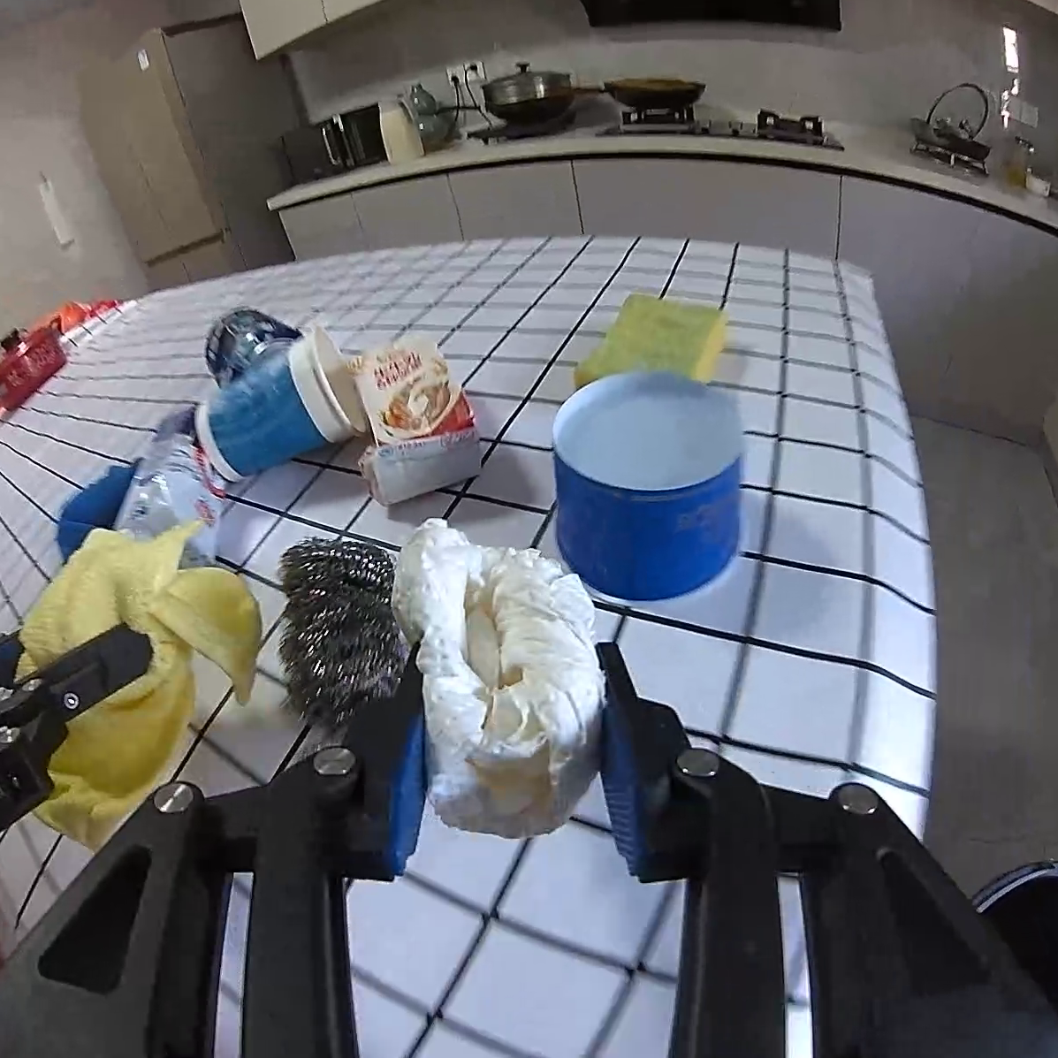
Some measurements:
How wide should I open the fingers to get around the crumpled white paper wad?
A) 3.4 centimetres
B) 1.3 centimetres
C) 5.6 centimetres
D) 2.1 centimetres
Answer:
A) 3.4 centimetres
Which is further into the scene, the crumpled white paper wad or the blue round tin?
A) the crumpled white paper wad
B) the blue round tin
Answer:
B) the blue round tin
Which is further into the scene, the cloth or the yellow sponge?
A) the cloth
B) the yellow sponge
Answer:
B) the yellow sponge
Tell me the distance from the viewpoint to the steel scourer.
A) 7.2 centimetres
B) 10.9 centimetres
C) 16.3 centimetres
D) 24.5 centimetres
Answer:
C) 16.3 centimetres
